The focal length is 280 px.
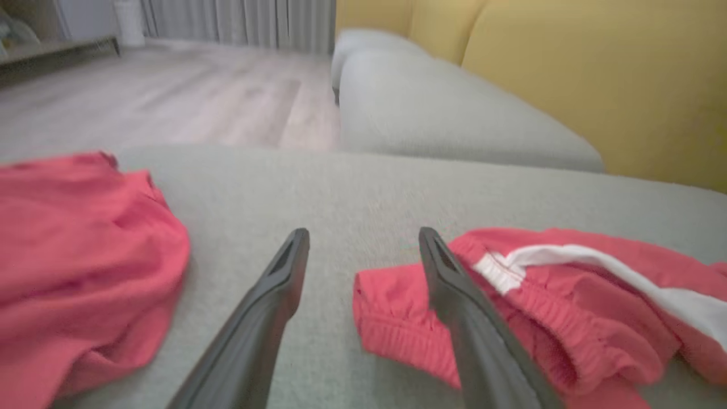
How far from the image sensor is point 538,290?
12.7cm

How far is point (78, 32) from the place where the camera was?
5.523 ft

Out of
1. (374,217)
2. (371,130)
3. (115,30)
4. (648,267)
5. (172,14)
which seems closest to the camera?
(648,267)

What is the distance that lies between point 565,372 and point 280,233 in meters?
0.192

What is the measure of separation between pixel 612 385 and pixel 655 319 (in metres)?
0.039

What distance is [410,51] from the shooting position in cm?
157.6

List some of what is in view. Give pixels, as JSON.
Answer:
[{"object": "garment", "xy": [510, 318]}]

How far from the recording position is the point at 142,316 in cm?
14.6

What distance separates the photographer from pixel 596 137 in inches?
26.75

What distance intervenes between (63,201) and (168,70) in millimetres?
2321

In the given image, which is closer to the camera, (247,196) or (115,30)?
(247,196)

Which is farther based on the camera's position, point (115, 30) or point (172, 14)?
point (172, 14)

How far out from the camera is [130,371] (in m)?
0.129

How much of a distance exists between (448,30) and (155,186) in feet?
5.864

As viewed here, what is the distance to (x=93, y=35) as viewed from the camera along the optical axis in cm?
181.2

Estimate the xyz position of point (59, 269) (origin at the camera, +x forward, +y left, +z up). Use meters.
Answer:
(0.127, 0.148, -0.026)

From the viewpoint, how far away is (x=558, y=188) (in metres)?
0.341

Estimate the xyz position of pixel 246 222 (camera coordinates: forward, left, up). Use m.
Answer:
(0.225, 0.095, -0.005)
